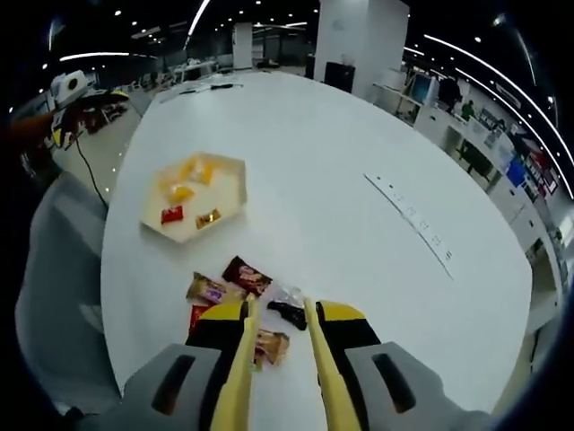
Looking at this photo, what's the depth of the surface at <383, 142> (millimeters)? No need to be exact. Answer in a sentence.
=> The depth is 527 mm.
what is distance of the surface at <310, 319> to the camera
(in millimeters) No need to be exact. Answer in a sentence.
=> The surface at <310, 319> sits about 86 mm away.
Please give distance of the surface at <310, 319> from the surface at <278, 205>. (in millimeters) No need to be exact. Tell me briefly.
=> Around 250 mm.
